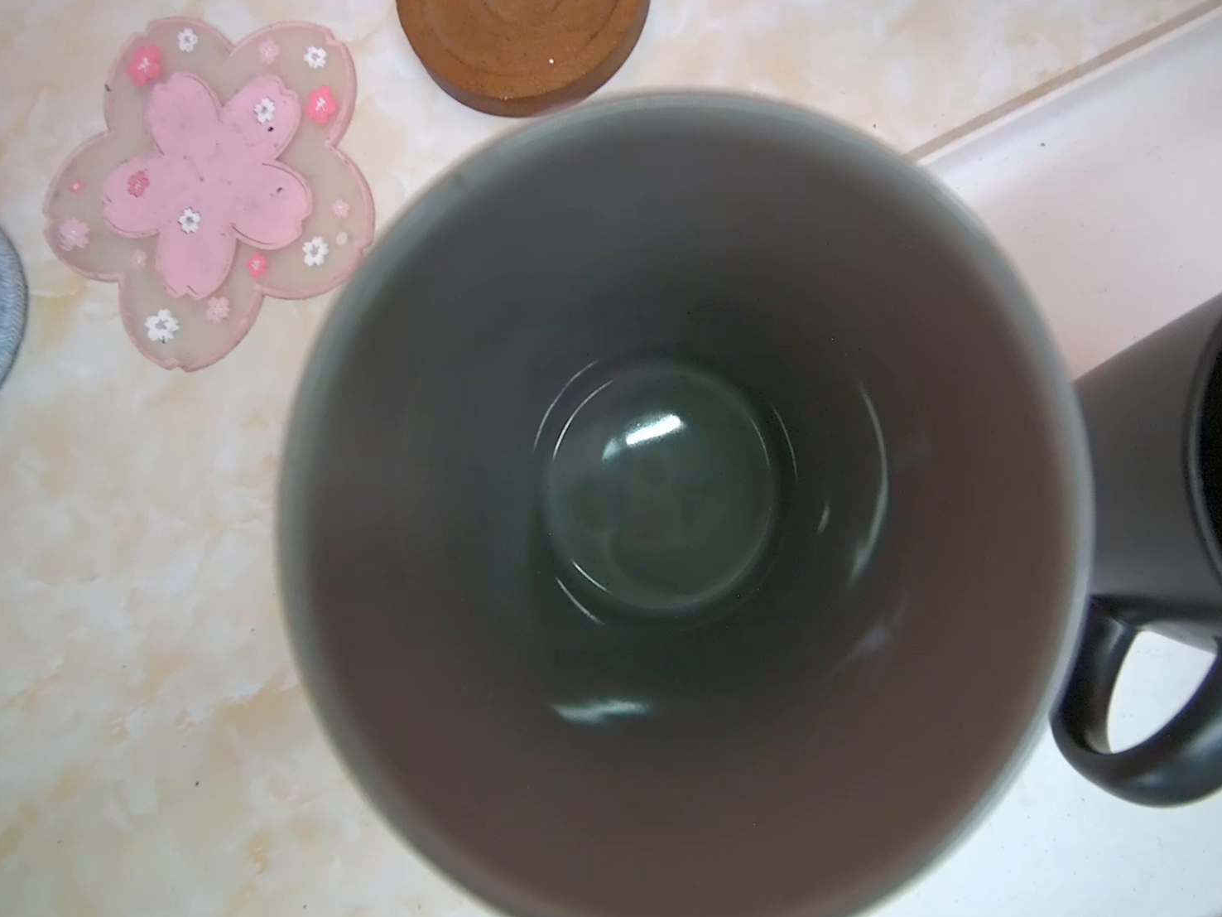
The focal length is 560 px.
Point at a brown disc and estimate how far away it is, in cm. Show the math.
Position in the image: (516, 44)
Edges: (413, 48), (632, 48)
Apparent size = 632 - 413 = 219 px
Actual size: about 9.3 cm
Depth = focal length * actual size / apparent size = 560 * 9.3 / 219 = 23.8 cm
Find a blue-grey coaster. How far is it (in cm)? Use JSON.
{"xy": [2, 302], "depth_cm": 24.5}
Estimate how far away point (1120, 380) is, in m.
0.133
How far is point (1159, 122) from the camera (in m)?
0.211
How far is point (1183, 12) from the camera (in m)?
0.217
